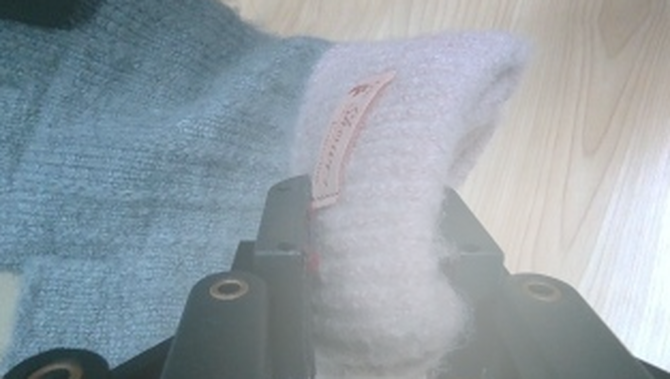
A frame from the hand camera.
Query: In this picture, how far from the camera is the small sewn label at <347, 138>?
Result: 9.7 cm
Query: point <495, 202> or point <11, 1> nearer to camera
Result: point <11, 1>
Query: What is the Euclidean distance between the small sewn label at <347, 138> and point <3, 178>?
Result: 7.5 cm
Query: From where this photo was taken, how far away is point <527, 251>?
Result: 22.2 cm
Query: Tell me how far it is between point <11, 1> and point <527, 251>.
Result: 21.4 cm
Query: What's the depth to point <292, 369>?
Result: 7.7 cm
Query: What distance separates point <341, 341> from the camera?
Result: 8.6 cm
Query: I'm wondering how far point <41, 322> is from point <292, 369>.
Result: 6.7 cm
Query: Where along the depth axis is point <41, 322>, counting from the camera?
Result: 10.4 cm
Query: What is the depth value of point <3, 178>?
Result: 9.8 cm
